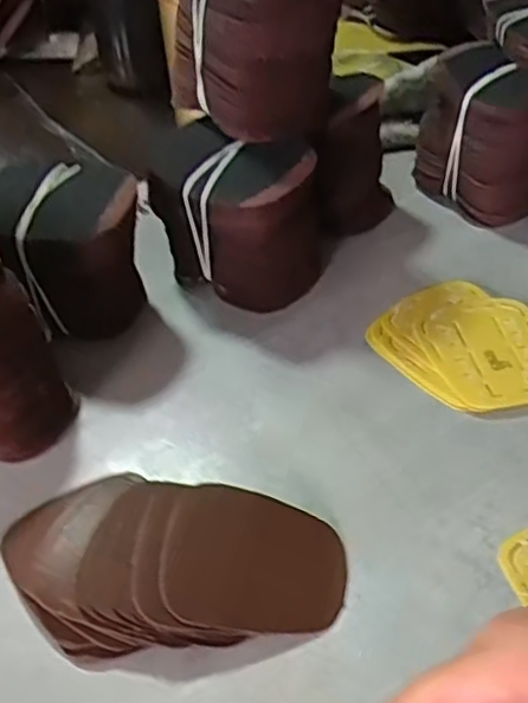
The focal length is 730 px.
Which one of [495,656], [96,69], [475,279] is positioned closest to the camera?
[495,656]

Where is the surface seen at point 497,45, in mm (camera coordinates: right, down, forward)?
(158, -204, 511)

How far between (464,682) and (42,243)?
0.30 metres

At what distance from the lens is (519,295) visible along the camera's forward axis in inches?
18.47

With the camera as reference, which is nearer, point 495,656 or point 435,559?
point 495,656

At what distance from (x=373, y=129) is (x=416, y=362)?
6.76 inches

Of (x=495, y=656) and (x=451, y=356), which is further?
(x=451, y=356)

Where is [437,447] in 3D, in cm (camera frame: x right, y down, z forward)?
(9.3, 5.2, 38.2)

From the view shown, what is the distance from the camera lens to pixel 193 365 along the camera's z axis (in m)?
0.44

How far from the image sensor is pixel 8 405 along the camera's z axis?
37.3cm

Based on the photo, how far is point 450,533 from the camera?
1.124ft

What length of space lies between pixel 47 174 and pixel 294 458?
21.1cm

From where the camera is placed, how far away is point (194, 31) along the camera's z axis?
0.42 m

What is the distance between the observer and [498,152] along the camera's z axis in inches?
19.01

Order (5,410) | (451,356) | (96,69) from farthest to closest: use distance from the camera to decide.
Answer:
(96,69)
(451,356)
(5,410)

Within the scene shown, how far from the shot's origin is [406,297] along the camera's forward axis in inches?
18.46

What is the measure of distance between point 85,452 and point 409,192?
31.5 centimetres

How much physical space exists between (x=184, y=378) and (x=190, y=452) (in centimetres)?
5.6

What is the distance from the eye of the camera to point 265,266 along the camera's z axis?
46.0 cm

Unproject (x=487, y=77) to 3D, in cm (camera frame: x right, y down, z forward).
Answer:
(14.7, -17.8, 49.5)

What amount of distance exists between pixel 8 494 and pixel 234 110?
243 mm

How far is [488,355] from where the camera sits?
42.2cm

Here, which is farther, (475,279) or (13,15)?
(13,15)
